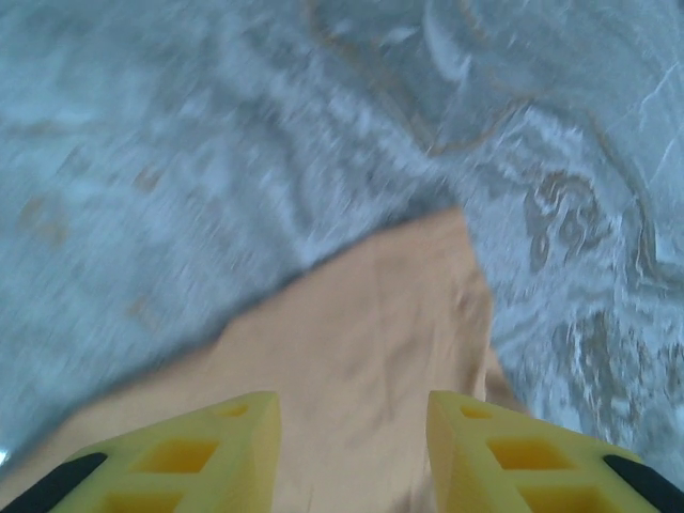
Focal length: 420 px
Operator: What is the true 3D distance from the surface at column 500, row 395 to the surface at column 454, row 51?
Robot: 15.6 cm
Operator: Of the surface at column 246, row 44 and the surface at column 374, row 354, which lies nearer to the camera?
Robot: The surface at column 246, row 44
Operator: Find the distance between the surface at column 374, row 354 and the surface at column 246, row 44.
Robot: 12.7 cm
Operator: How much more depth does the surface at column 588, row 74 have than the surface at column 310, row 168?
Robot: 3.0 cm
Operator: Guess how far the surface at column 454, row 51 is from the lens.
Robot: 16.5 cm
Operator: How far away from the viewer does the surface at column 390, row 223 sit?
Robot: 16.9 cm
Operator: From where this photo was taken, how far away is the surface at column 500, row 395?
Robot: 20.1 cm
